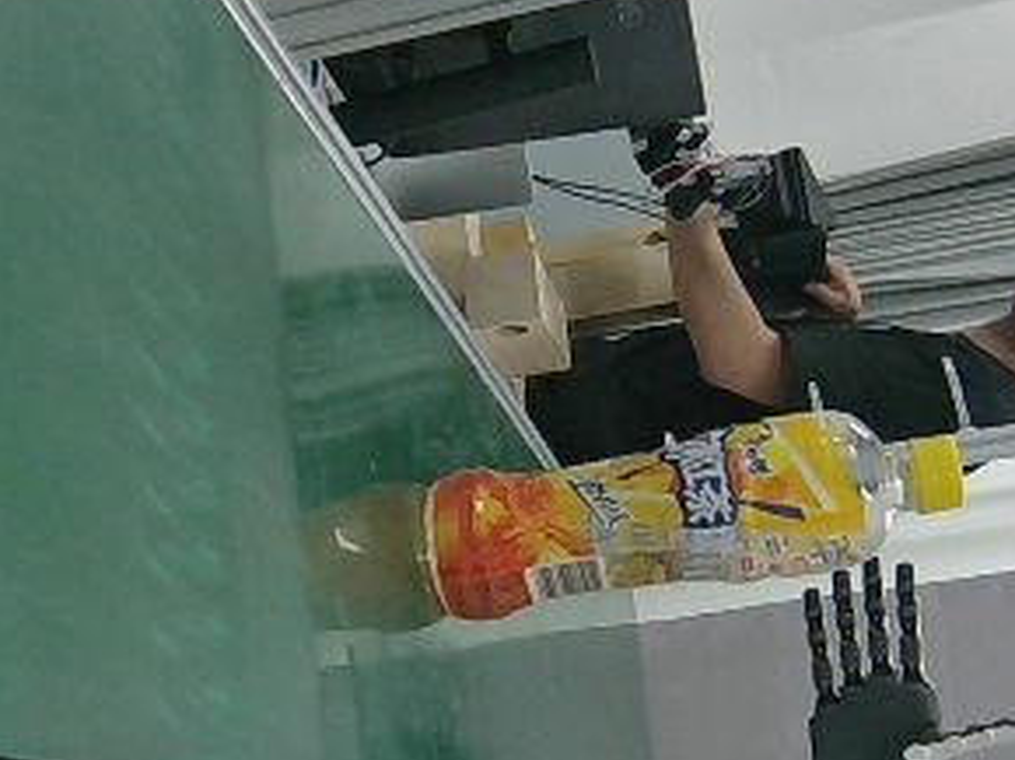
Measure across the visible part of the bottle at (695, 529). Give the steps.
Actual size ≈ 6.4 cm
Edge pixels: (683, 439), (703, 578)
Size in pixels = √((703 - 683)² + (578 - 439)²) = 140 px
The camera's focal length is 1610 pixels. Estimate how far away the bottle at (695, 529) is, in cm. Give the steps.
Depth = focal length × actual size / size in pixels = 1610 × 6.4 / 140 = 73.6 cm
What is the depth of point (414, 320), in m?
0.723
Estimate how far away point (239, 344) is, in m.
0.459
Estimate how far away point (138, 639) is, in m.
0.356
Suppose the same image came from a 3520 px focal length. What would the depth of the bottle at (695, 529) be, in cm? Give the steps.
Depth = focal length × actual size / size in pixels = 3520 × 6.4 / 140 = 160.9 cm
